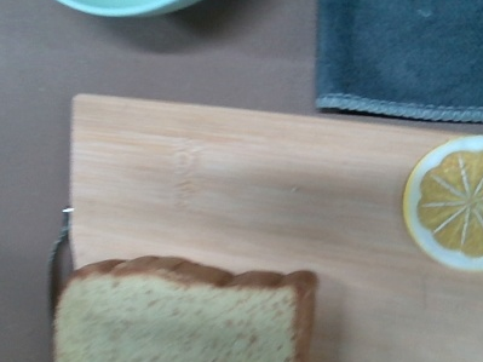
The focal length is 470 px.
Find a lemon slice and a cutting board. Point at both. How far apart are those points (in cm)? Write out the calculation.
Lemon slice: pixel (476, 199), depth ≈ 19.9 cm
Cutting board: pixel (236, 191), depth ≈ 23.3 cm
Gap in the image plane ≈ 10.4 cm
Depth gap = 23.3 − 19.9 = 3.4 cm
Total distance = √(gap in the image plane² + depth gap²) = √(10.4² + 3.4²) = 10.9 cm
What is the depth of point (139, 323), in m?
0.24
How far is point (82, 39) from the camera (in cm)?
25.3
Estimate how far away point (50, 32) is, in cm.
25.8
